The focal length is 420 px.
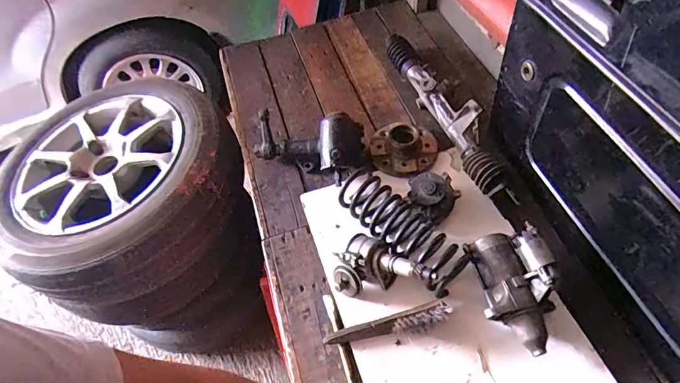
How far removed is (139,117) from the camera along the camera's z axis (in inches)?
42.00

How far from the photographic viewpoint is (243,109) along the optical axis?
1063 mm

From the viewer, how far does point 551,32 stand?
656 mm

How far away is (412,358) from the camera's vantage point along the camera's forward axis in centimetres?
68.0

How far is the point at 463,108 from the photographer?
2.874ft

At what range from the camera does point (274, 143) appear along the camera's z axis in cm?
91.1

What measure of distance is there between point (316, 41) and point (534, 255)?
80.2cm

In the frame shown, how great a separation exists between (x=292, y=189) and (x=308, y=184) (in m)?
0.036

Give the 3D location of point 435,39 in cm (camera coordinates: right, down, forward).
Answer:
(25.3, -40.5, 113.0)

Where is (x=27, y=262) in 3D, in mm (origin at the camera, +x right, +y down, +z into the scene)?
(-618, 141, 839)

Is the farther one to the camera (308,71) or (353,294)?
(308,71)

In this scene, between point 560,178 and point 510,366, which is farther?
point 560,178

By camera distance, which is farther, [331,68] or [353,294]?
[331,68]

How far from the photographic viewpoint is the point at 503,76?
79.2 cm

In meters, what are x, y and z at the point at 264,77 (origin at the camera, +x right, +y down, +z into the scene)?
(-0.199, -0.300, 1.118)

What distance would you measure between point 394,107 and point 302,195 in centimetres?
32.1

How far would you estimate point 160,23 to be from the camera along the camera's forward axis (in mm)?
1628

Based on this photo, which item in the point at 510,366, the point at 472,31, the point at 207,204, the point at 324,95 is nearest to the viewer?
the point at 510,366

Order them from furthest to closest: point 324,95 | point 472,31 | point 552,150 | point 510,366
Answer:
point 472,31 > point 324,95 > point 552,150 > point 510,366

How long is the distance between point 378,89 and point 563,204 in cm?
49.4

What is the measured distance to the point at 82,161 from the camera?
1004 millimetres

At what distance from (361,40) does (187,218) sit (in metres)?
0.630

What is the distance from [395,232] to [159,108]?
68.6cm
